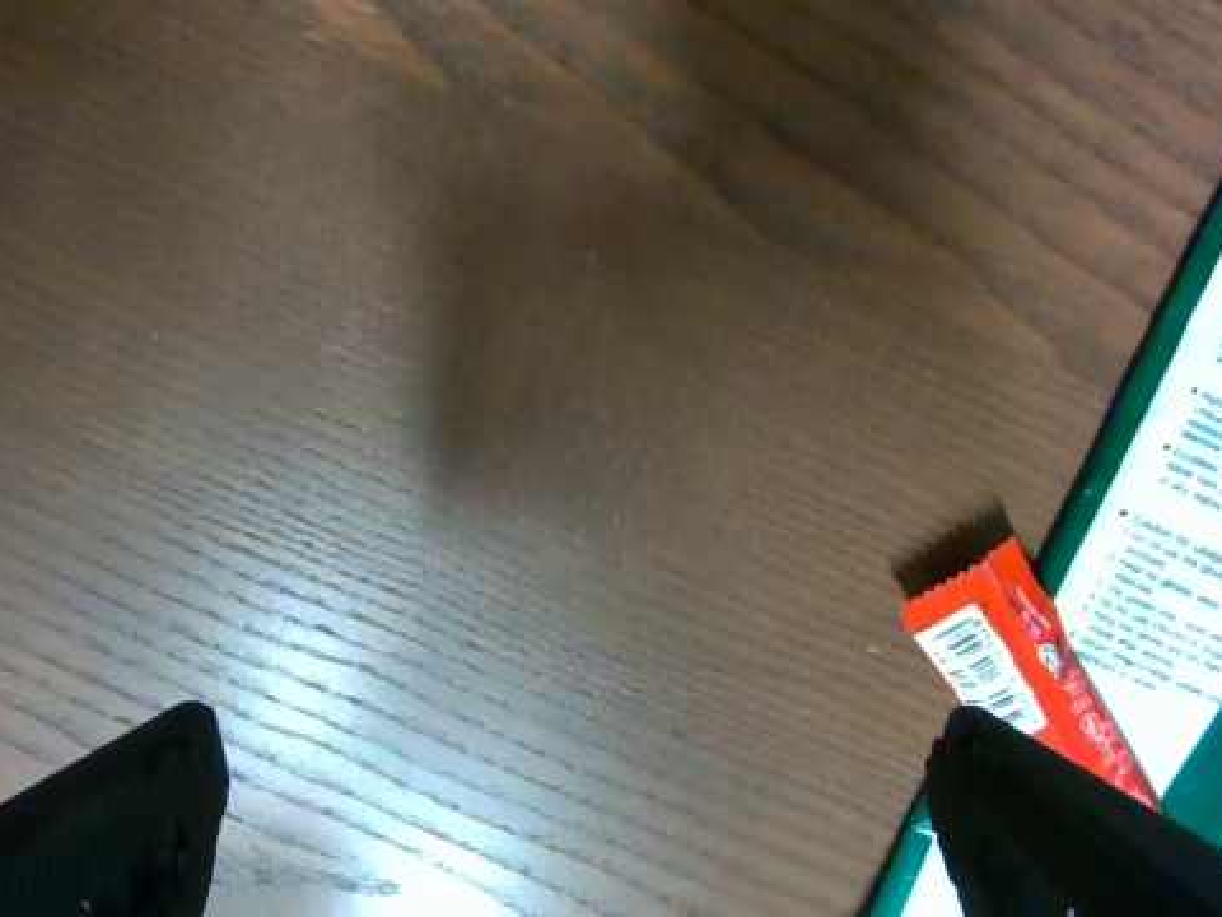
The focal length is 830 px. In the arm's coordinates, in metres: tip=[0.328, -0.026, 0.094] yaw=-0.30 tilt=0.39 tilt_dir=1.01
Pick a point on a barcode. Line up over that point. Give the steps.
Barcode: at (963, 648)
Going straight down, the gripper lands at: (522, 565)
Gap right in the picture ≈ 0.102 m
Gap up in the picture ≈ -0.016 m
Picture right, in the arm's axes = (cos(yaw), sin(yaw)) = (cos(-0.30), sin(-0.30)) = (0.955, -0.296)
Picture up, in the arm's axes = (-sin(yaw), cos(yaw)) = (0.296, 0.955)
Move = gap right · picture right + gap up · picture up = 0.102 · (0.955, -0.296) + (-0.016) · (0.296, 0.955) = (0.093, -0.045) m
New position = tip + move = (0.328, -0.026) + (0.093, -0.045) = (0.421, -0.071) m
Distance to move = √(0.093² + (-0.045)²) = 0.103 m
Lined up already (within 0.02 m)? 0.103 ≥ 0.02, so no
